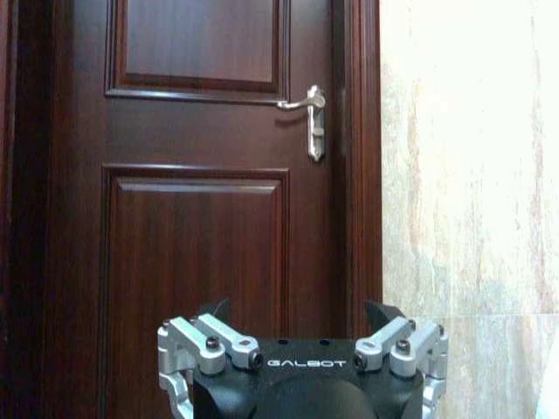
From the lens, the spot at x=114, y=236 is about 68.6 centimetres away.
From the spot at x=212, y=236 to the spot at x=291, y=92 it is 34.6 centimetres.
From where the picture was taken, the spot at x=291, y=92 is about 75.3 centimetres away.
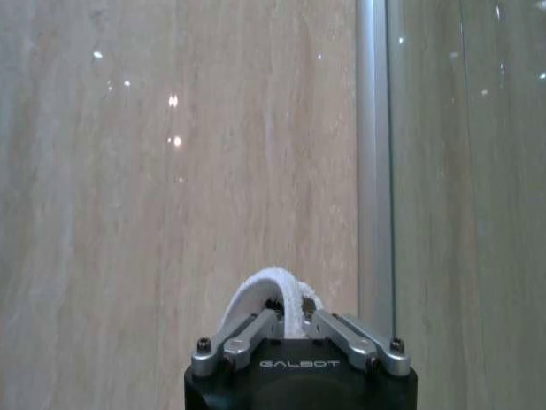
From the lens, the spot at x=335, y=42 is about 41.2 centimetres away.
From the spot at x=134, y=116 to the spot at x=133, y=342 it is 19.3 centimetres.
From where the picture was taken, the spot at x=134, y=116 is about 34.1 centimetres away.
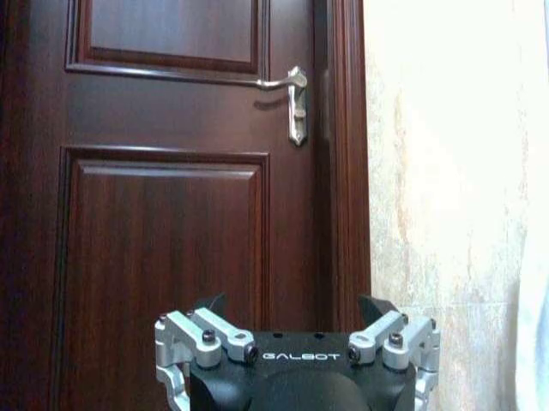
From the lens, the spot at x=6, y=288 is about 56.7 centimetres away.
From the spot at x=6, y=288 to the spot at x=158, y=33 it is 51.8 centimetres.
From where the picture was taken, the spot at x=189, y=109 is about 65.8 centimetres away.
